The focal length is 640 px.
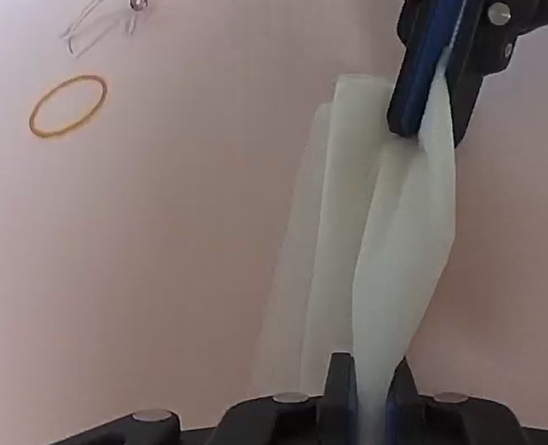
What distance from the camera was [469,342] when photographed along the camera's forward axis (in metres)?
0.173

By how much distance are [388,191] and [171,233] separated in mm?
86

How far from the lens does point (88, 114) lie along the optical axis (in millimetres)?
295

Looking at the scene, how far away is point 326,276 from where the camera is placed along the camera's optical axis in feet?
0.618

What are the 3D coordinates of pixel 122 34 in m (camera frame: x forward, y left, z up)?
(0.326, 0.083, 0.100)

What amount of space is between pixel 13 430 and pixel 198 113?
0.147m

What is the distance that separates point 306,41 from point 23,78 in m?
0.174

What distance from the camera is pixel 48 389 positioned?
212mm

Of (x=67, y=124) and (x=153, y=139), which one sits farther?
(x=67, y=124)

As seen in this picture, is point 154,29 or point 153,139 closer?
point 153,139

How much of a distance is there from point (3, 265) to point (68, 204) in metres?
0.039

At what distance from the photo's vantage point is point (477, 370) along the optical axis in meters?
0.167

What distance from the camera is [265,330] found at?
0.197 meters

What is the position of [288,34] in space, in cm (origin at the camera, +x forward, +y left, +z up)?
(27.7, -0.5, 8.4)

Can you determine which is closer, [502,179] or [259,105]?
[502,179]

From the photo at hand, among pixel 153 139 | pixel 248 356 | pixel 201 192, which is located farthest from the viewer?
pixel 153 139

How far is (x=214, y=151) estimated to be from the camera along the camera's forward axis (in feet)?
0.819

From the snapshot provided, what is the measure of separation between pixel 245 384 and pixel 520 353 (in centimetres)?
8.1

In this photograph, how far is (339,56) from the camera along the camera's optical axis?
25.7 cm

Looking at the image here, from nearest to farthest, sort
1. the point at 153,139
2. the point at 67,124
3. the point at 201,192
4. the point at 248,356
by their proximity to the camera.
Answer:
the point at 248,356
the point at 201,192
the point at 153,139
the point at 67,124

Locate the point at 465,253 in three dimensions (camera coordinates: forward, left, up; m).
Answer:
(0.188, -0.058, -0.010)

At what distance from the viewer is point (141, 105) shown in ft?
0.928

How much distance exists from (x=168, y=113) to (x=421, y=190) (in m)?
0.133
